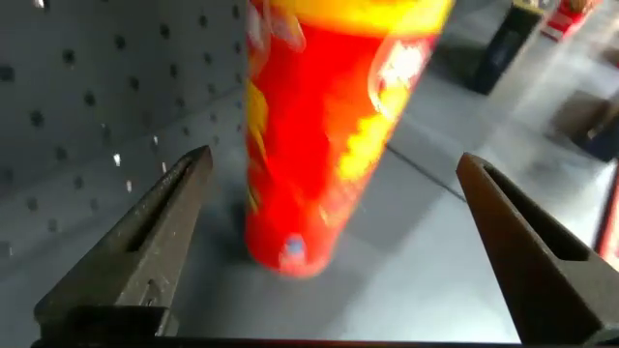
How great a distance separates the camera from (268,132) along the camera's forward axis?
0.464 feet

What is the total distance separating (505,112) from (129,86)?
41.3cm

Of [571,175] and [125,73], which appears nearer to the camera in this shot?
[125,73]

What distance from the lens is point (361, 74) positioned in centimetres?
10.7

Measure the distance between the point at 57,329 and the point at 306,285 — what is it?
0.563 ft

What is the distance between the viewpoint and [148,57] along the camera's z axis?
185 millimetres

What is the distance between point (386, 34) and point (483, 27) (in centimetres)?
58.8

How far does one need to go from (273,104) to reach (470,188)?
0.264 ft

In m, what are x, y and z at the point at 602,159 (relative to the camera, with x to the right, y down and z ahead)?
(0.334, -0.024, 0.369)

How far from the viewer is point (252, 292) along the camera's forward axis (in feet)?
0.704

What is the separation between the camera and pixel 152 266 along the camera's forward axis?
80mm

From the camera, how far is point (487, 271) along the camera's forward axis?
0.249 m

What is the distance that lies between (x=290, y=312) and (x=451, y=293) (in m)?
0.117

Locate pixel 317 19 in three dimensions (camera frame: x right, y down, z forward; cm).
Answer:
(0.3, -4.8, 9.6)

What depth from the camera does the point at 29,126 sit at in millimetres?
161

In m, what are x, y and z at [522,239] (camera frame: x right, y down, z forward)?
(0.058, 0.016, 0.088)

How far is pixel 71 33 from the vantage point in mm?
151

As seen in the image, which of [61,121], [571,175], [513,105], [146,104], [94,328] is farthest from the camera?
[513,105]

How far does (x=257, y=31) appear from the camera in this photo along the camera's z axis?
0.375 ft

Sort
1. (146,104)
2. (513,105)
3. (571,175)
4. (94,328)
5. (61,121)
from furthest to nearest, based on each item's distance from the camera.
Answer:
(513,105) > (571,175) > (146,104) > (61,121) > (94,328)

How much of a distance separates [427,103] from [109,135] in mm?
323

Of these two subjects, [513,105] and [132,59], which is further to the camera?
[513,105]
